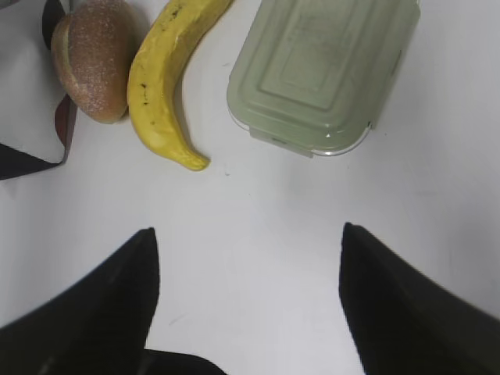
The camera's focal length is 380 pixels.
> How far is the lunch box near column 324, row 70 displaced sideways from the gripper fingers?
5.3 centimetres right
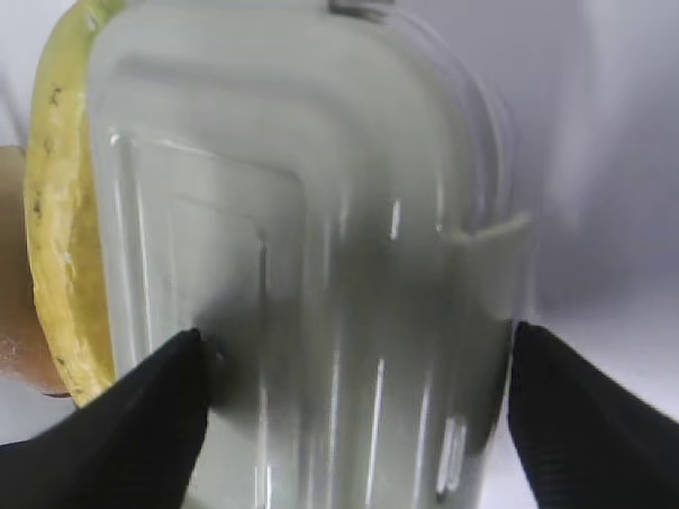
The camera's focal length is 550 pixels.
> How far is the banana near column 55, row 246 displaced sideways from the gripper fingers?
11.5 centimetres left
